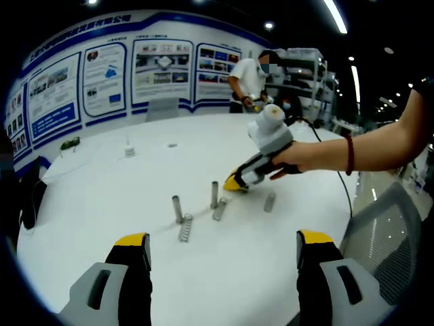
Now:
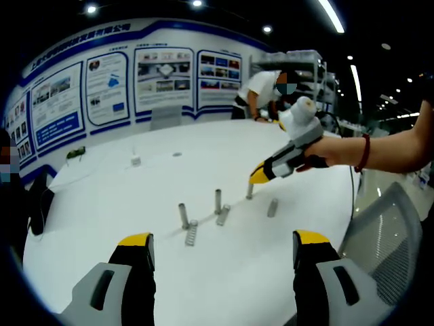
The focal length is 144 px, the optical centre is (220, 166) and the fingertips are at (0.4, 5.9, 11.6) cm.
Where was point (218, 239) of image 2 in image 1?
[213, 234]
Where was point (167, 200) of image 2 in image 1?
[161, 192]
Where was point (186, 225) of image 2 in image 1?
[180, 220]
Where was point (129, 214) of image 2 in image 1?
[121, 207]
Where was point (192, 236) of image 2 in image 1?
[186, 231]
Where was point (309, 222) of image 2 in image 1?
[308, 218]
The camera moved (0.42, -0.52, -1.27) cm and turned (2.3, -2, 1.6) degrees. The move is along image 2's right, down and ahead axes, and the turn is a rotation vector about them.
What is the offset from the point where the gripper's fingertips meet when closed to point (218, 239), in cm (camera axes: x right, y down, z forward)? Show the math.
Same point in image 1: (213, 234)
Lens distortion: small
Corrected for the turn = (213, 234) rotated by (-2.3, 2, -1.6) degrees = (220, 241)
Parallax in x = 220 - 218 = 2 px, too small to triangulate
Estimated depth ~ 23.3 cm
Right of the camera ~ -0.5 cm
Down from the camera ~ 12.9 cm
Offset = (right, down, depth) - fingertips = (-0.5, 12.9, 23.3) - (0.4, 5.9, 11.6) = (-0.9, 7.0, 11.7) cm
Would the fingertips close on that exact spot? no
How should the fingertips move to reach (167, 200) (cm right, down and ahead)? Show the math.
Same point in image 1: (161, 192)
Lens distortion: small
Corrected for the turn = (161, 192) rotated by (-2.3, 2, -1.6) degrees = (167, 199)
Parallax in y = 199 - 200 = -1 px, too small to triangulate
Estimated depth ~ 32.4 cm
Right of the camera ~ -12.7 cm
Down from the camera ~ 8.0 cm
Offset = (right, down, depth) - fingertips = (-12.7, 8.0, 32.4) - (0.4, 5.9, 11.6) = (-13.1, 2.1, 20.8) cm
Would the fingertips close on that exact spot? no
